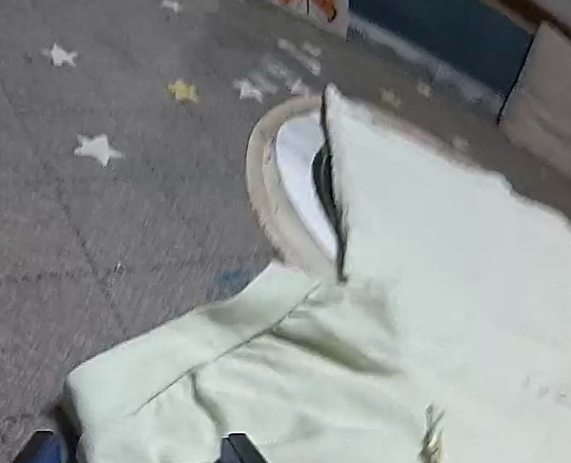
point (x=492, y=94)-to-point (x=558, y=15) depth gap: 19.1in
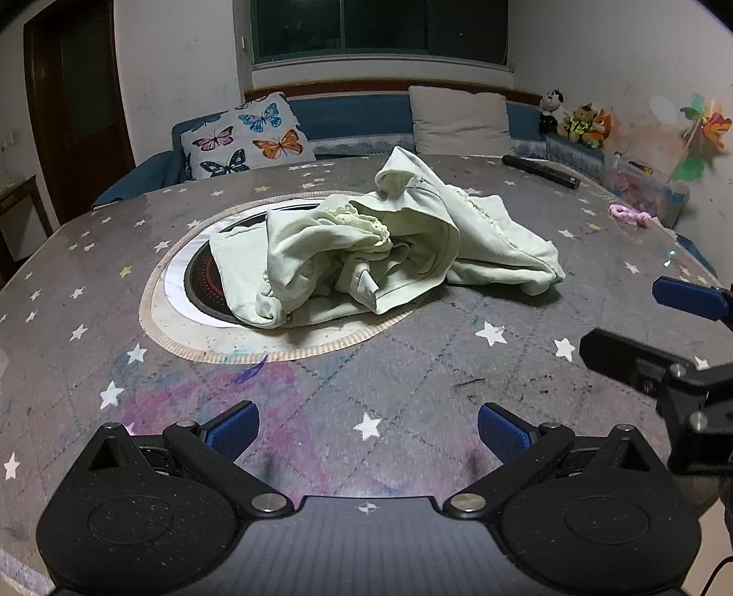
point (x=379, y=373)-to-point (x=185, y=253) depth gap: 5.7in
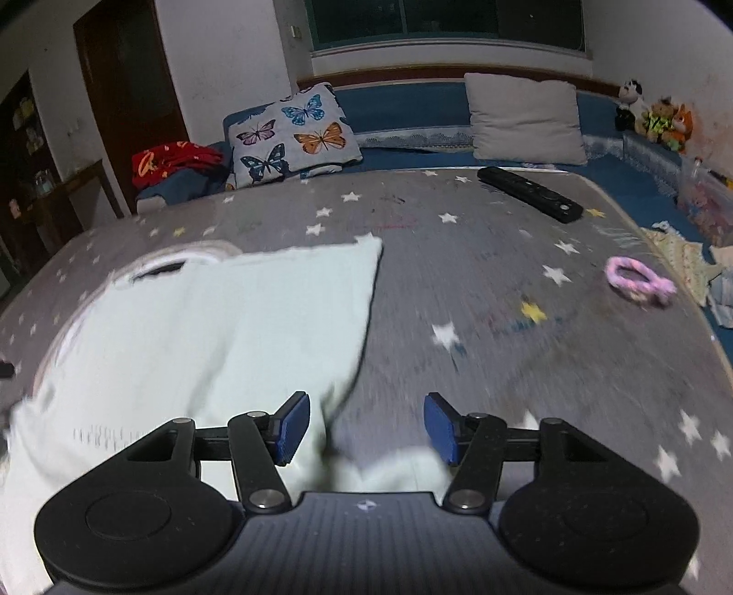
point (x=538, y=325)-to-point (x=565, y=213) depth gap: 3.8in
